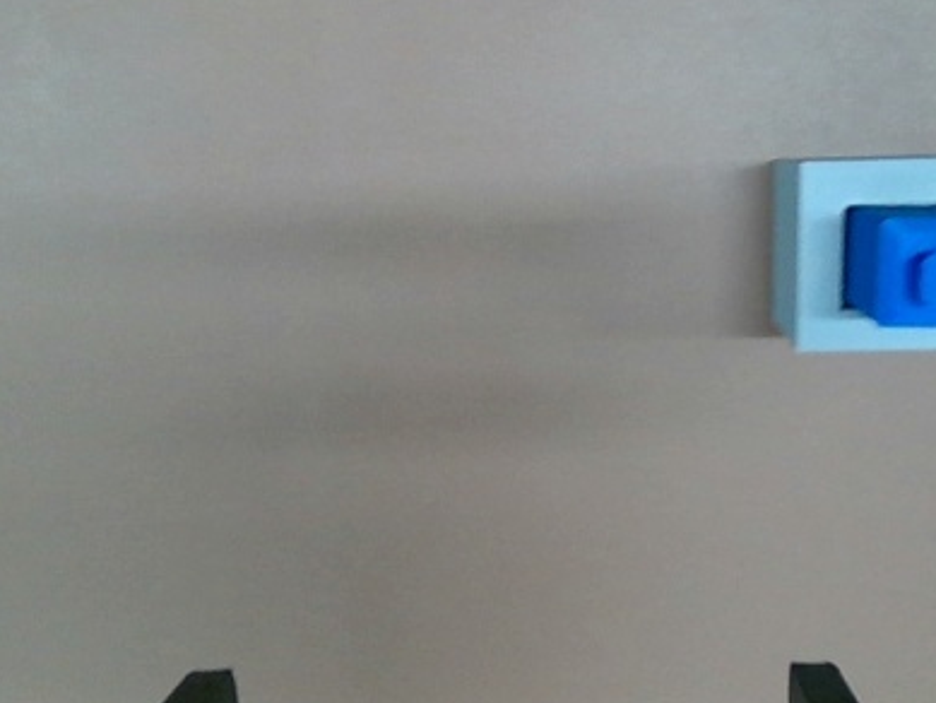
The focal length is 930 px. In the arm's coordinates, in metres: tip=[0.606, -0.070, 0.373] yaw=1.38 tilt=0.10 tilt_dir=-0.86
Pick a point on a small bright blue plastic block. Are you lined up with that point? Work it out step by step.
Small bright blue plastic block: pixel (920, 261)
Spot straight below the gripper: (607, 297)
Offset right in the image ≈ 0.133 m
Offset up in the image ≈ 0.036 m
Image right, in the arm's axes = (cos(yaw), sin(yaw)) = (cos(1.38), sin(1.38)) = (0.190, 0.982)
Image up, in the arm's axes = (-sin(yaw), cos(yaw)) = (-0.982, 0.190)
Move = offset right × image right + offset up × image up = 0.133 × (0.190, 0.982) + 0.036 × (-0.982, 0.190) = (-0.010, 0.137) m
Target = tip + move = (0.606, -0.070) + (-0.010, 0.137) = (0.596, 0.067) m
Distance to move = √((-0.010)² + 0.137²) = 0.137 m
Lined up (within 0.02 m)? 0.137 ≥ 0.02, so no
